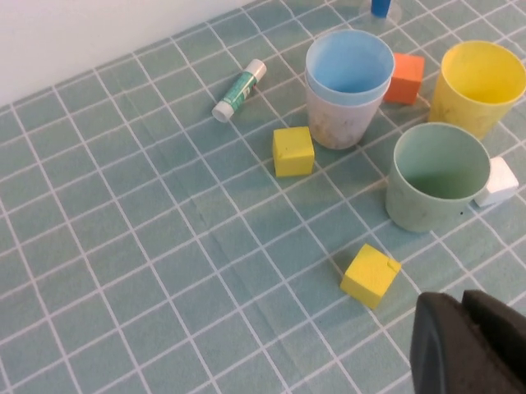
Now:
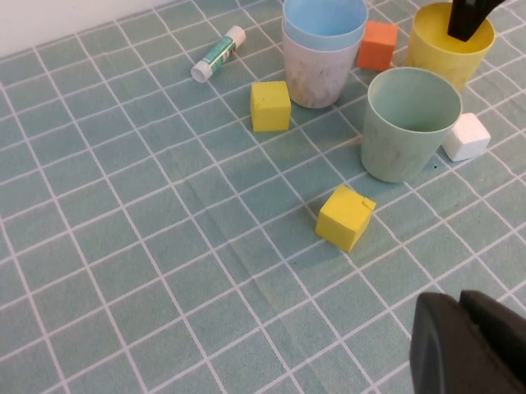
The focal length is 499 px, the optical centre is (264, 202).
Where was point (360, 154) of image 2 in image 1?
[385, 202]
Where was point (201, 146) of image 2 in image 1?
[225, 194]
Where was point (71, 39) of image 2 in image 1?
[91, 77]
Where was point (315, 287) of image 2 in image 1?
[340, 347]
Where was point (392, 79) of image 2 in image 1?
[418, 133]
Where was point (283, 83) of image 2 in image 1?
[306, 128]
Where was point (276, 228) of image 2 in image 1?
[301, 283]
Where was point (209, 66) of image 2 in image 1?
[230, 106]
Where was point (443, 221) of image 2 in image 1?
[468, 273]
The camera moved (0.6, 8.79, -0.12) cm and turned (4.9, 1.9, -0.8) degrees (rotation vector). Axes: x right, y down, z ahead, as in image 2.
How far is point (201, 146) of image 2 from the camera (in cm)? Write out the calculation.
In image 1: (225, 194)
Lens distortion: small
Corrected for the turn = (225, 194) rotated by (-4.9, -1.9, 0.8) degrees = (208, 236)
Parallax in y = 236 - 146 = 90 px
Pixels from centre = 236 - 202 = 34 px
Depth = (focal length * move down - pixels from centre * move ahead) / parallax = (499 * 8.79 - 34 * (-0.12)) / 90 = (4386.21 - (-4.08)) / 90 = 4390.29 / 90 = 48.8 cm
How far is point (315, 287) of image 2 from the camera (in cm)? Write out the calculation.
In image 1: (340, 347)
Lens distortion: small
Corrected for the turn = (340, 347) rotated by (-4.9, -1.9, 0.8) degrees = (323, 395)
Parallax in y = 395 - 287 = 108 px
Pixels from centre = 395 - 202 = 193 px
Depth = (focal length * move down - pixels from centre * move ahead) / parallax = (499 * 8.79 - 193 * (-0.12)) / 108 = (4386.21 - (-23.16)) / 108 = 4409.37 / 108 = 40.8 cm
